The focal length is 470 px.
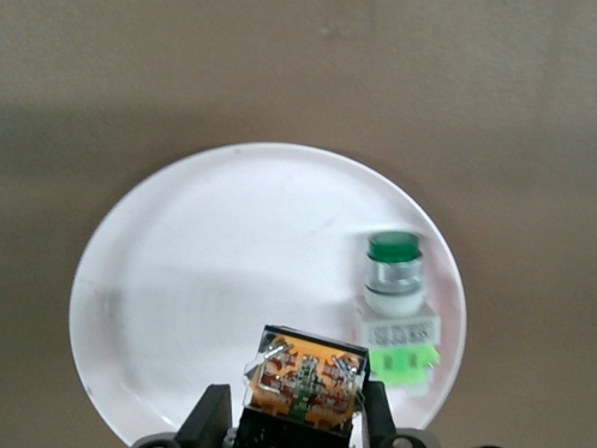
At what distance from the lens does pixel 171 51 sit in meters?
0.203

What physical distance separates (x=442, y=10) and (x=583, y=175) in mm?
106

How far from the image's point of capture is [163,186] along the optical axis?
0.677 ft

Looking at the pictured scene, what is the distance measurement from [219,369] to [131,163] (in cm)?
11.0

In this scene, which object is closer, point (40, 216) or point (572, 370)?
point (40, 216)

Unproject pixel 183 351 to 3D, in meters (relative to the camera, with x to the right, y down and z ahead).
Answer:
(-0.058, 0.064, 0.237)

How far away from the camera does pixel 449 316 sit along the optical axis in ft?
0.733

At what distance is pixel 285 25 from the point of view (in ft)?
0.658

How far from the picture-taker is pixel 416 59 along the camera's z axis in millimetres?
205

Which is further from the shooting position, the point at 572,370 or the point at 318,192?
the point at 572,370

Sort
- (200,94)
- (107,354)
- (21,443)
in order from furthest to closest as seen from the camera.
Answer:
1. (21,443)
2. (107,354)
3. (200,94)

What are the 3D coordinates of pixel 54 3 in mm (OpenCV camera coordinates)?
(-100, -91, 197)

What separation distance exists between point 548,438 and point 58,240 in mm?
287

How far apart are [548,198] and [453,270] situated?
0.204 feet

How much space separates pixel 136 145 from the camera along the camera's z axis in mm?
213

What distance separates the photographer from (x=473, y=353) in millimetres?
245

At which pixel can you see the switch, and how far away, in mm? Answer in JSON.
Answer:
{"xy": [303, 376], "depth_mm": 143}

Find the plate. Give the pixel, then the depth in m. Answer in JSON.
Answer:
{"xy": [202, 275], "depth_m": 0.227}

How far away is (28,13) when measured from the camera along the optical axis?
0.198m
